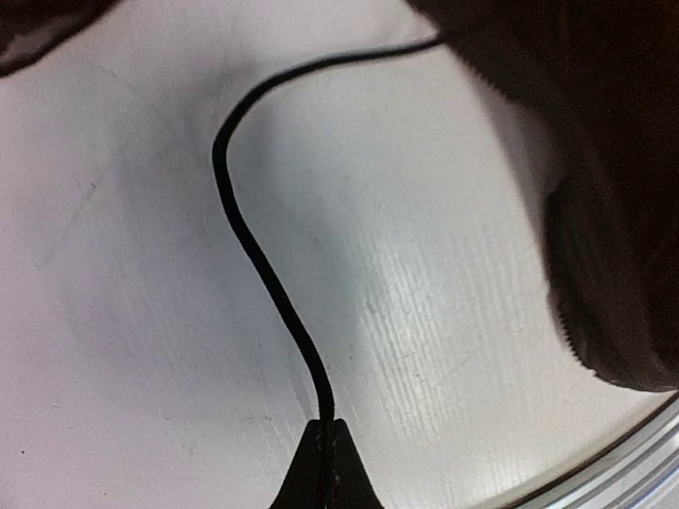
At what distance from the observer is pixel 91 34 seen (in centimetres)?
11.0

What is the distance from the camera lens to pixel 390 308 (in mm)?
128

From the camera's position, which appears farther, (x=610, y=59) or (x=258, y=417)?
(x=258, y=417)

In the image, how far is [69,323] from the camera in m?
0.122

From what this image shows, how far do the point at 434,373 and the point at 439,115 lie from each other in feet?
0.323

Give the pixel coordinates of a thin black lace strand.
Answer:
(253, 240)

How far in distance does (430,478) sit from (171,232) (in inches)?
6.00

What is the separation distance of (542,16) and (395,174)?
72 millimetres

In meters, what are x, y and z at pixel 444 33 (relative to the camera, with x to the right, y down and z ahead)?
(0.044, -0.082, 0.118)

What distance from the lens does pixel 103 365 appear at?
0.408 ft

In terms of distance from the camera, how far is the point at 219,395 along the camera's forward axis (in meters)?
0.128

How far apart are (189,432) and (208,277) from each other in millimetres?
68

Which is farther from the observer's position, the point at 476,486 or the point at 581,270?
the point at 476,486

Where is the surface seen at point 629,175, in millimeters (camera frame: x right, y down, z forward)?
(81, -20, 73)

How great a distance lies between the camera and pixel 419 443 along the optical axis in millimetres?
136

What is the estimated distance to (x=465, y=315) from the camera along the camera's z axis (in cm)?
13.0

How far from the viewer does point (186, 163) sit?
0.119 m

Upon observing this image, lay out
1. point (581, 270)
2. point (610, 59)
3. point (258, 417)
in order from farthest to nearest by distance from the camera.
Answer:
1. point (258, 417)
2. point (581, 270)
3. point (610, 59)
